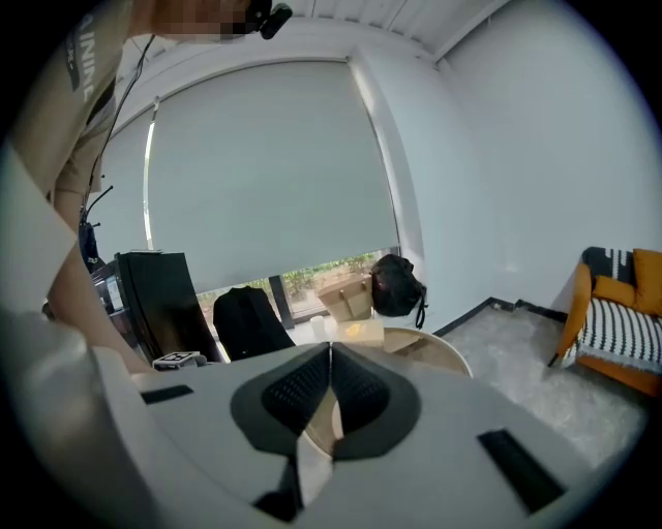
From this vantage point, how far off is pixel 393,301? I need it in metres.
0.806 metres
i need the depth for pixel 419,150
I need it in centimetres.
80.0 centimetres
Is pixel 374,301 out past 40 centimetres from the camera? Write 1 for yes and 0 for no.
1
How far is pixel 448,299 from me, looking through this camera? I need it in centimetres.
100.9 centimetres
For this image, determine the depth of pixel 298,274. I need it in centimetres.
122.9 centimetres
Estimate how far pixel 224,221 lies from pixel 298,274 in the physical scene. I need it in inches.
25.7 inches
